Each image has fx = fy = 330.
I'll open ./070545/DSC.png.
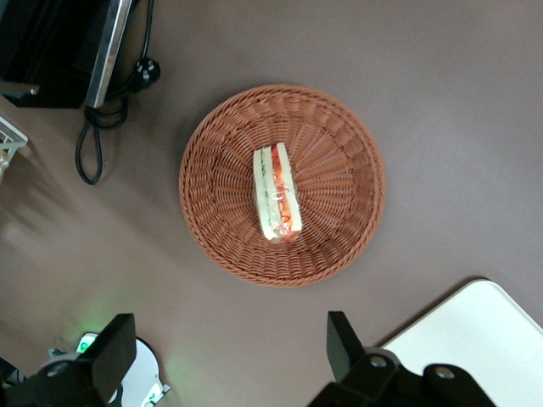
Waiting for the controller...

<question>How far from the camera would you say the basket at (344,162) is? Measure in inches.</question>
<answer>19.1</answer>
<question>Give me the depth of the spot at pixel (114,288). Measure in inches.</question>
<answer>23.8</answer>
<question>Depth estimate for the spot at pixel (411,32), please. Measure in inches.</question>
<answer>17.4</answer>
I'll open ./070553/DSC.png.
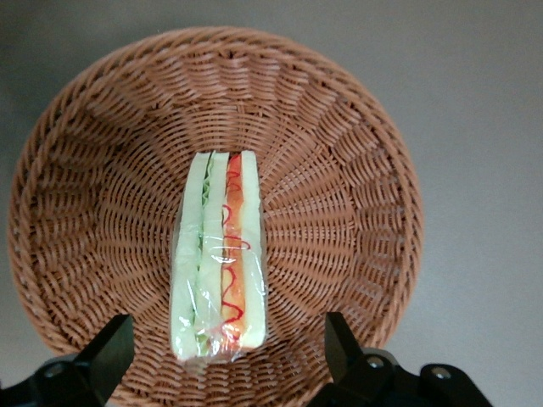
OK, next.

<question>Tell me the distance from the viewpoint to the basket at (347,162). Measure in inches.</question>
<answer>10.4</answer>
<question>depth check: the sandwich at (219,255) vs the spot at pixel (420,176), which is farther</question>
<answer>spot at pixel (420,176)</answer>
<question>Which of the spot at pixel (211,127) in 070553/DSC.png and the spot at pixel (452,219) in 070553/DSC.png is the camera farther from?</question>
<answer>spot at pixel (452,219) in 070553/DSC.png</answer>
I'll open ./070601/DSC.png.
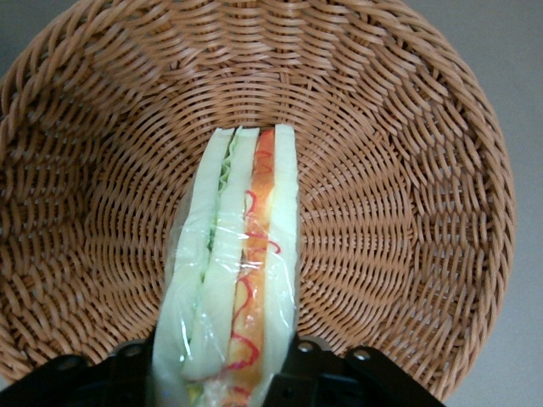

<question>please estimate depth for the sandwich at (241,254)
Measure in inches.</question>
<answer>4.9</answer>
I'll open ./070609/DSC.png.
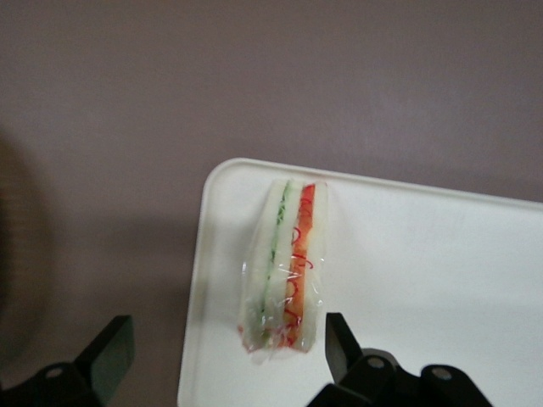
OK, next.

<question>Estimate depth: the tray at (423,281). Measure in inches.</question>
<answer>11.7</answer>
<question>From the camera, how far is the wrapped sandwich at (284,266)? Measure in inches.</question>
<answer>9.7</answer>
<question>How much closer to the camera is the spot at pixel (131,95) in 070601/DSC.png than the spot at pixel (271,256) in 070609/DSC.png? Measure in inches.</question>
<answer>2.5</answer>
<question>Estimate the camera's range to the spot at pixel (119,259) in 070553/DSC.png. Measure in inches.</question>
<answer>10.6</answer>
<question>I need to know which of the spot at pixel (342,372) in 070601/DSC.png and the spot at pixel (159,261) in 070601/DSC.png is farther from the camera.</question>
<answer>spot at pixel (159,261) in 070601/DSC.png</answer>
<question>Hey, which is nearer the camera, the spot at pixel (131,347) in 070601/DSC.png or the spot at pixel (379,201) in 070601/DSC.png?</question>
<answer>spot at pixel (131,347) in 070601/DSC.png</answer>
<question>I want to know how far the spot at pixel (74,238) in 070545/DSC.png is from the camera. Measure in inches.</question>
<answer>23.0</answer>
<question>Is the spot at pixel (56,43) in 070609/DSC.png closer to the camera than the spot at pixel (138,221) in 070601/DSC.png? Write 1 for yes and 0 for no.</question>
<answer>0</answer>
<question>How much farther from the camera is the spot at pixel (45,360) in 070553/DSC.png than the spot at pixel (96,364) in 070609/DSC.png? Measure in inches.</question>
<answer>7.2</answer>
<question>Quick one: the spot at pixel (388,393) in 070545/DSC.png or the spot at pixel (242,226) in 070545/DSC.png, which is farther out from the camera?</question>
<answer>spot at pixel (242,226) in 070545/DSC.png</answer>
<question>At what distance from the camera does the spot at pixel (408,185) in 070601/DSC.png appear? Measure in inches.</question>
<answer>8.6</answer>
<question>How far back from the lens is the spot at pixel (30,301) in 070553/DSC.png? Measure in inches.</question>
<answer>9.1</answer>
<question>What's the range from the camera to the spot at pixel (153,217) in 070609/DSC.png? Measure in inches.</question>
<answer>12.1</answer>
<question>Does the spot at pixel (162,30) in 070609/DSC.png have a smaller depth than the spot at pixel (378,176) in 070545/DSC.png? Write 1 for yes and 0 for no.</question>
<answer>1</answer>
